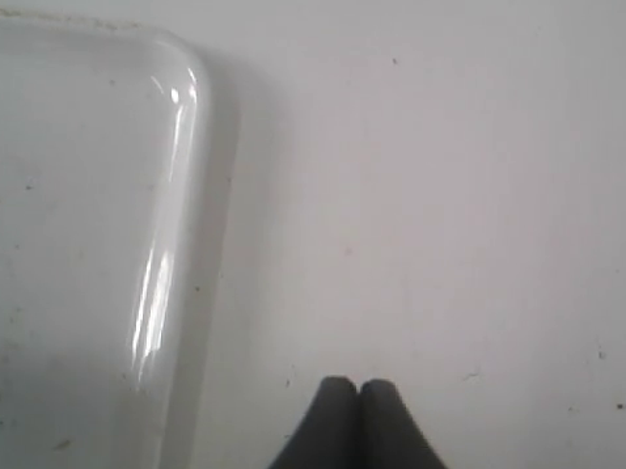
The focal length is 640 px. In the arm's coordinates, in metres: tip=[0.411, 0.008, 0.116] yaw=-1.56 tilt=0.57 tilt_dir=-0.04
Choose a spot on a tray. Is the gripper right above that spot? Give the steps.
Tray: at (73, 118)
Where the gripper would land: (339, 416)
Gap right in the image: about -0.101 m
Gap up in the image: about 0.107 m
Image right, in the arm's axes = (cos(yaw), sin(yaw)) = (cos(-1.56), sin(-1.56)) = (0.011, -1.000)
Image up, in the arm's axes = (-sin(yaw), cos(yaw)) = (1.000, 0.011)
Move = gap right * image right + gap up * image up = -0.101 * (0.011, -1.000) + 0.107 * (1.000, 0.011) = (0.106, 0.102) m
New position = tip + move = (0.411, 0.008) + (0.106, 0.102) = (0.517, 0.110) m
Distance to move = sqrt(0.106^2 + 0.102^2) = 0.147 m
Lined up (within 0.02 m)? 0.147 >= 0.02, so no
